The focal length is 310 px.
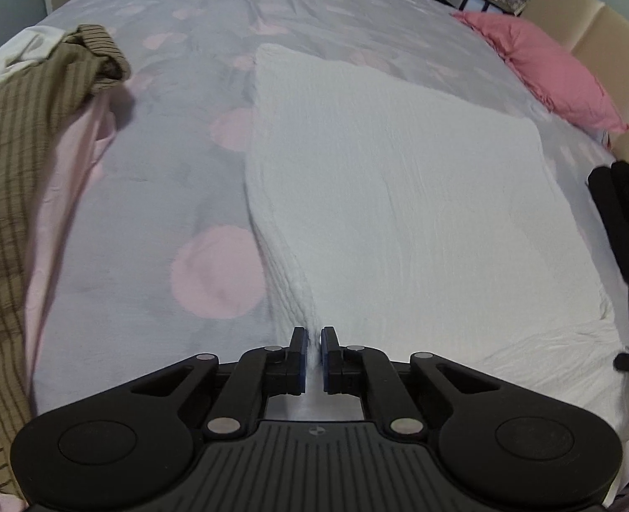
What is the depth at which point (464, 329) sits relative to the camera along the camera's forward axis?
22.9 cm

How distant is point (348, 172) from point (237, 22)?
0.392 meters

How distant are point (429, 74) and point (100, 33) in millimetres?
506

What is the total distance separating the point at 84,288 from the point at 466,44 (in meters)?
0.993

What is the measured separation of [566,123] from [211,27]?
0.904m

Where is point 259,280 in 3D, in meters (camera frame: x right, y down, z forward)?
(-0.038, 0.017, 0.216)

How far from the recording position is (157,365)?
0.176m

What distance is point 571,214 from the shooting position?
0.371 meters

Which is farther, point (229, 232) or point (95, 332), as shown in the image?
point (229, 232)

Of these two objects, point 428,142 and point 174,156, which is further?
point 428,142

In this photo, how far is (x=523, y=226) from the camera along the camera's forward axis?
313 mm

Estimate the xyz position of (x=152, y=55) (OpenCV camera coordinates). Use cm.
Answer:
(-23.1, -28.7, 33.1)

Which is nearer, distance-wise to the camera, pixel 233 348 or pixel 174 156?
pixel 233 348

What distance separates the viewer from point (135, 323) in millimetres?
185

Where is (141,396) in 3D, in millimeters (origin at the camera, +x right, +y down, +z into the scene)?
(-44, 35, 64)

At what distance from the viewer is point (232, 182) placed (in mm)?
251

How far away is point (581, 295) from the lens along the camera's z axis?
0.291 metres

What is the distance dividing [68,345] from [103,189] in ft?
0.444

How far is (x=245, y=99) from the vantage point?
30.7cm

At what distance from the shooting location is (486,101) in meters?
0.467

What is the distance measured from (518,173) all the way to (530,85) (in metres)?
0.558

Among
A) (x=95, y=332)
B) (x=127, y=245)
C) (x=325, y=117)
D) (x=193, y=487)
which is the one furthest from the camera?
(x=325, y=117)

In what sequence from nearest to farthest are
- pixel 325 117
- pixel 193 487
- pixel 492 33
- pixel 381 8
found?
pixel 193 487 → pixel 325 117 → pixel 381 8 → pixel 492 33
